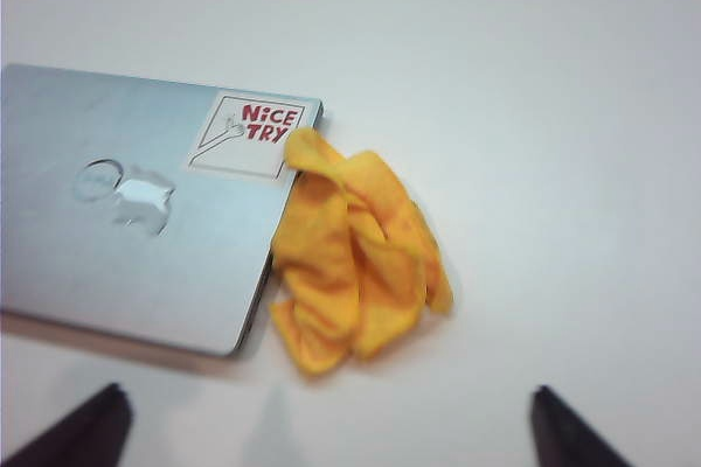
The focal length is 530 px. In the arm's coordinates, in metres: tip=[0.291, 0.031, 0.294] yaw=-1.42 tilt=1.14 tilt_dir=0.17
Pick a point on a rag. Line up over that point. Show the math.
Rag: pixel (351, 265)
Going straight down, the gripper lands: below the image
Offset right in the image ≈ -0.025 m
Offset up in the image ≈ 0.140 m
Image right, in the arm's axes = (cos(yaw), sin(yaw)) = (cos(-1.42), sin(-1.42)) = (0.150, -0.989)
Image up, in the arm's axes = (-sin(yaw), cos(yaw)) = (0.989, 0.150)
Move = offset right × image right + offset up × image up = -0.025 × (0.150, -0.989) + 0.140 × (0.989, 0.150) = (0.135, 0.046) m
Goal = tip + move = (0.291, 0.031) + (0.135, 0.046) = (0.426, 0.077) m
Distance to move = √(0.135² + 0.046²) = 0.143 m
Lined up before the move (within 0.02 m)? 0.143 ≥ 0.02, so no
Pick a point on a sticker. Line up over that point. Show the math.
Sticker: pixel (251, 133)
Going straight down, the gripper lands: below the image
Offset right in the image ≈ -0.119 m
Offset up in the image ≈ 0.272 m
Image right, in the arm's axes = (cos(yaw), sin(yaw)) = (cos(-1.42), sin(-1.42)) = (0.150, -0.989)
Image up, in the arm's axes = (-sin(yaw), cos(yaw)) = (0.989, 0.150)
Move = offset right × image right + offset up × image up = -0.119 × (0.150, -0.989) + 0.272 × (0.989, 0.150) = (0.251, 0.158) m
Goal = tip + move = (0.291, 0.031) + (0.251, 0.158) = (0.542, 0.189) m
Distance to move = √(0.251² + 0.158²) = 0.297 m
Lined up before the move (within 0.02 m)? 0.297 ≥ 0.02, so no
